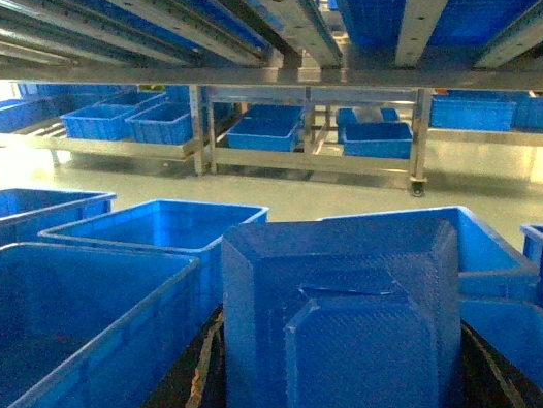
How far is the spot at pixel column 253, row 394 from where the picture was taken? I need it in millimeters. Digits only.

68

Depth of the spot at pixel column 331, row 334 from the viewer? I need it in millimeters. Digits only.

65

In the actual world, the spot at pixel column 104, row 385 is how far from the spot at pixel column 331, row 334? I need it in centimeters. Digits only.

42

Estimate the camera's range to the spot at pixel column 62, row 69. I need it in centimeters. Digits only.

108

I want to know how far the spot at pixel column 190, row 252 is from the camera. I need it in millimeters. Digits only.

681

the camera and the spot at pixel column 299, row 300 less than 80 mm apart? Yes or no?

yes

